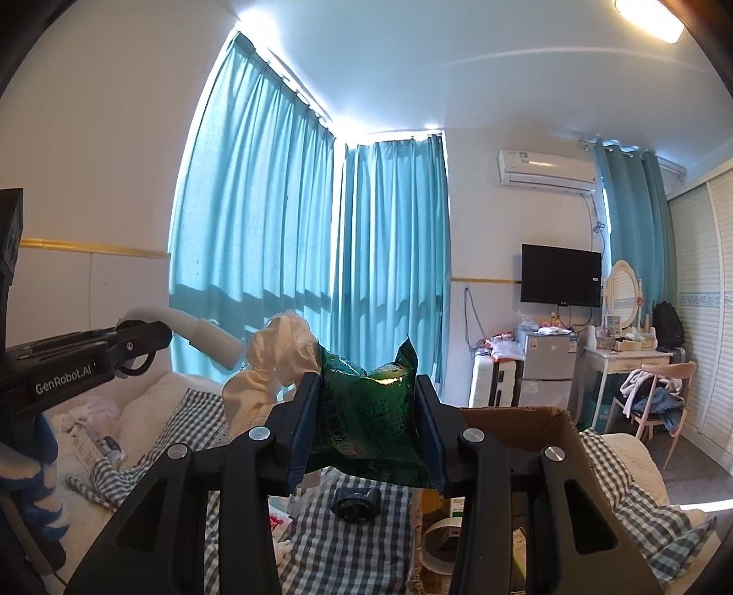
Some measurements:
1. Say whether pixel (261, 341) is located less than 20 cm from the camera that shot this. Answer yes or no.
Yes
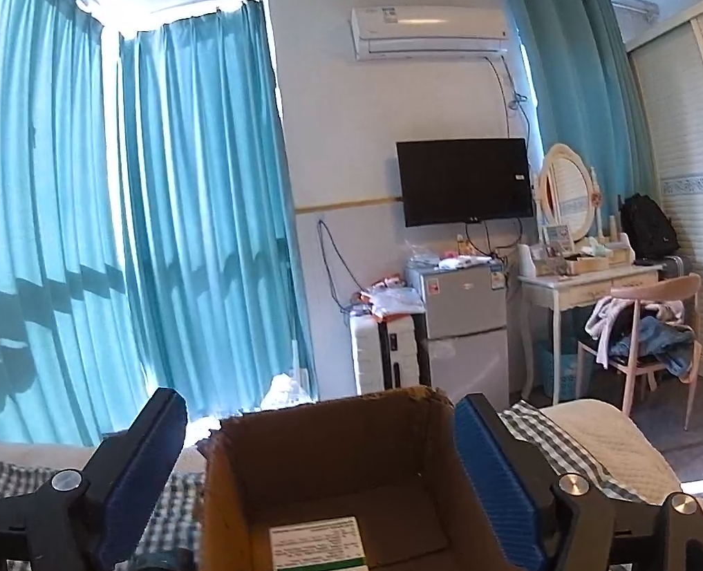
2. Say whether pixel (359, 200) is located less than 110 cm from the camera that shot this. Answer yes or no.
No
